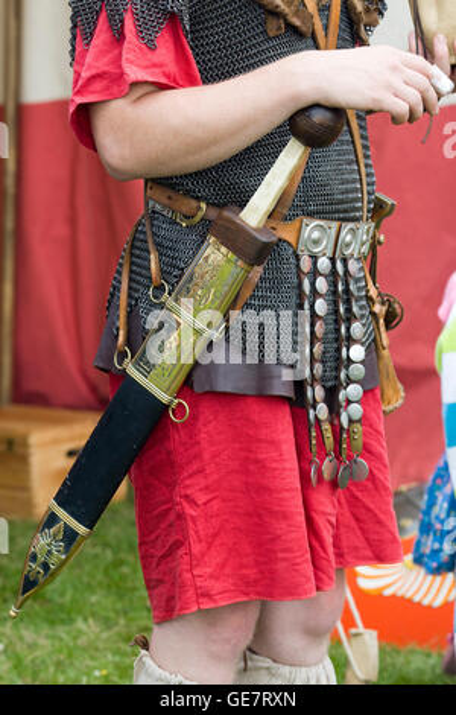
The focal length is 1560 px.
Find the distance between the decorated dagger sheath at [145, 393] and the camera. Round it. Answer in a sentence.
Measured from the camera, the decorated dagger sheath at [145, 393] is 6 ft away.

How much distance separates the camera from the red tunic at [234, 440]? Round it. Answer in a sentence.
The red tunic at [234, 440] sits 6 ft from the camera.

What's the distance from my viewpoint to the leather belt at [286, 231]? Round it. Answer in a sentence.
The photo places the leather belt at [286, 231] at a depth of 6 ft.

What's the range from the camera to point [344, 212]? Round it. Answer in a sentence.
Point [344, 212] is at a depth of 6 ft.

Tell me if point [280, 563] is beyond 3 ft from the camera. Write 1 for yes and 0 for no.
1

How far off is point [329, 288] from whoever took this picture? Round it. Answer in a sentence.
Point [329, 288] sits 6 ft from the camera.

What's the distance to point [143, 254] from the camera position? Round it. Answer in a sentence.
Looking through the camera, point [143, 254] is about 6 ft away.

